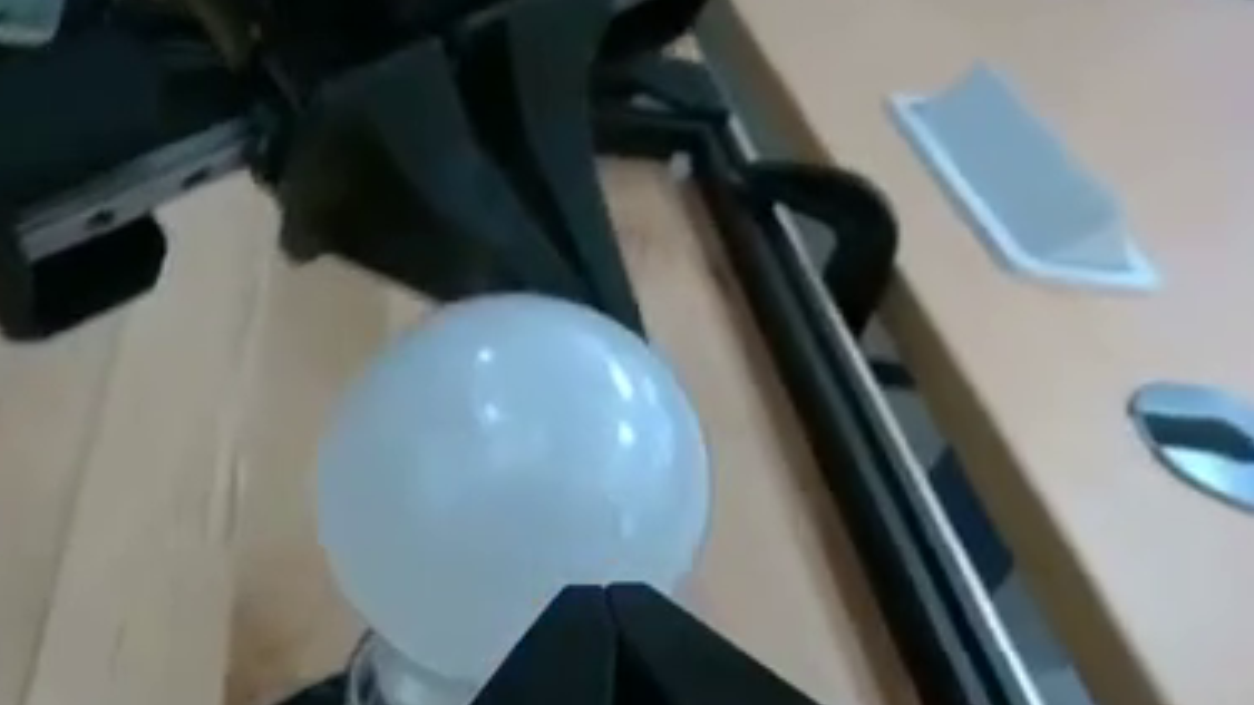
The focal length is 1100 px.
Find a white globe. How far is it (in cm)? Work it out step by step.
Location: (513, 466)
Endpoints: (339, 583), (673, 379)
Span in the image = √((673 − 339)² + (583 − 379)²) = 391 px
Actual span ≈ 5.3 cm
Distance from the camera = focal length × actual span / span in the image = 1100 × 5.3 / 391 = 14.9 cm
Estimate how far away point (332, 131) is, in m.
0.19
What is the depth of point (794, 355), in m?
0.41
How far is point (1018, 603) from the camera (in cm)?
35.9
